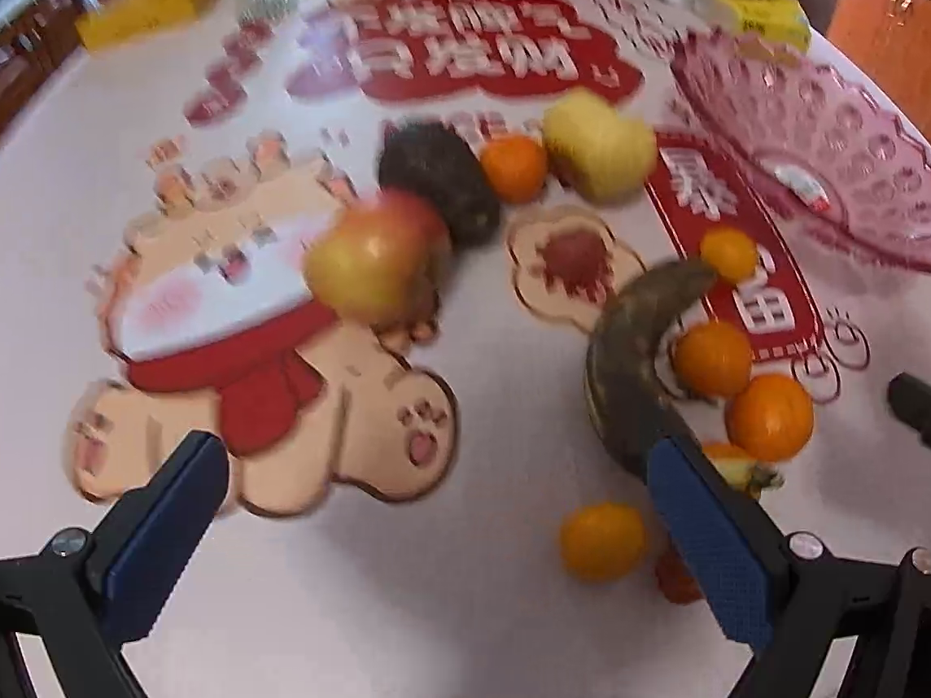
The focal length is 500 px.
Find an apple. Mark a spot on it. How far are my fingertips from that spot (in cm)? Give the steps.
Where the fingertips would meet: at (431, 426), depth ≈ 13.1 cm
Apple: at (374, 267), depth ≈ 20.8 cm
Ahead = object depth - fingertip depth = 20.8 - 13.1 = 7.7 cm
Right of the fingertips ≈ -2.4 cm
Down from the fingertips ≈ -4.7 cm
Total distance = √(ahead² + right² + down²) = √(7.7² + (-2.4)² + (-4.7)²) = 9.3 cm
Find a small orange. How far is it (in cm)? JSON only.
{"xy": [771, 417], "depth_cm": 18.2}
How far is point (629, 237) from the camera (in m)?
0.286
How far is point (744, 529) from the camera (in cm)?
6.9
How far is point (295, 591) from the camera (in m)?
0.176
